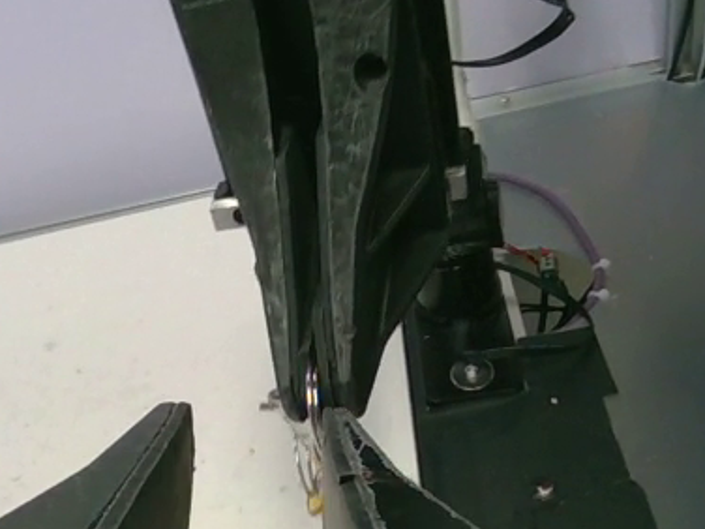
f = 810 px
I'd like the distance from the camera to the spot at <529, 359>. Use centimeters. 58.9 cm.
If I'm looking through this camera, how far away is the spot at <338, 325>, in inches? Its depth is about 7.3 in.
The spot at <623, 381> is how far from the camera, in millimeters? It's roughly 560 mm from the lens.
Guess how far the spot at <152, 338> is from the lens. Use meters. I'd estimate 0.696 m.
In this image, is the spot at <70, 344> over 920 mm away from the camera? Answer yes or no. no
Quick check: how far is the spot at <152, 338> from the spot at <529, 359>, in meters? Around 0.319 m.
